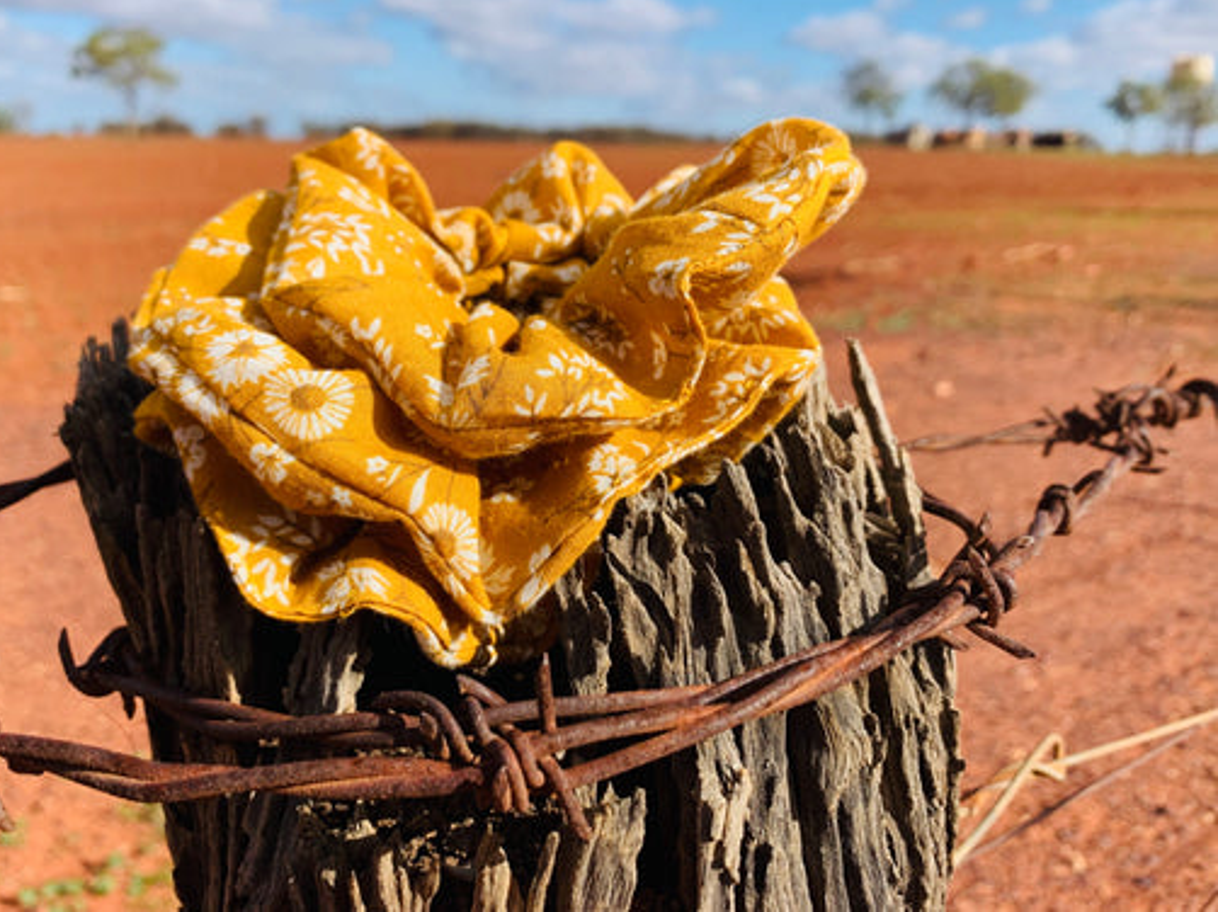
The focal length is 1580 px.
> From the camera, how far is the yellow scrunchie @ <474, 369>? Reply in plain English.
The depth is 0.240 metres.
> Let me know the length of the yellow scrunchie @ <474, 369>. Reply in plain English.
Looks like 0.115 metres.
